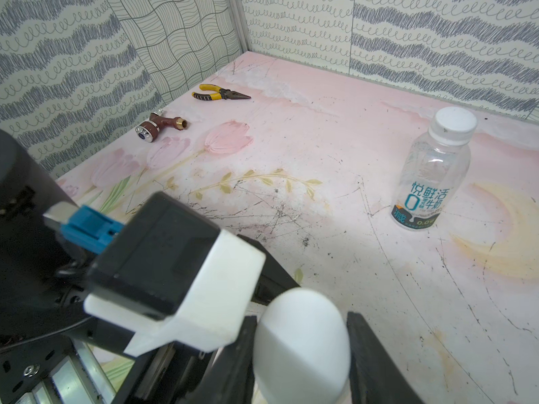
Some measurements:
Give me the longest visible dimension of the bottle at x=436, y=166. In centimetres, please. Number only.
16

